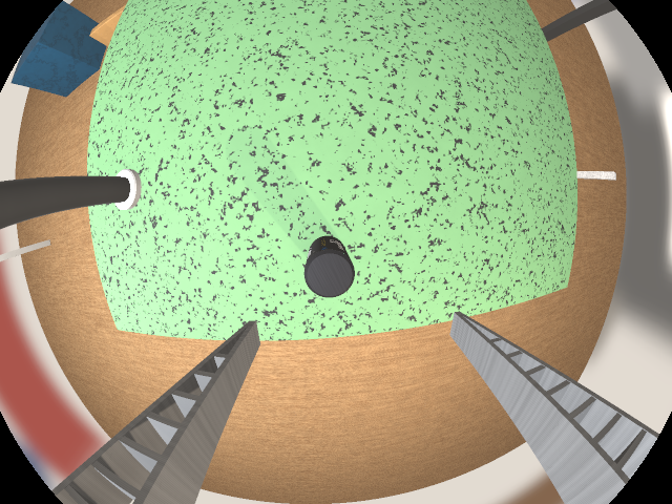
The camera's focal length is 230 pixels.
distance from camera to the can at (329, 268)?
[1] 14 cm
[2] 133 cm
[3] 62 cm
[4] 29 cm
4
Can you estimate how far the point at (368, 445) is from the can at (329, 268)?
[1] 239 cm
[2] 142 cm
1
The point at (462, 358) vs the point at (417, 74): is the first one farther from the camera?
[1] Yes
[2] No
1
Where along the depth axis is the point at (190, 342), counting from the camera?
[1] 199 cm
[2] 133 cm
2
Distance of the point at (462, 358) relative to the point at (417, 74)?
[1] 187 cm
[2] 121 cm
1
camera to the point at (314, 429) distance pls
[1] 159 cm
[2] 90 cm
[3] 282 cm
1
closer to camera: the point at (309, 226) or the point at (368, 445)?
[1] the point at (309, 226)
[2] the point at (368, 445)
1
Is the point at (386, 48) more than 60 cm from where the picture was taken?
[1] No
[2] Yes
1
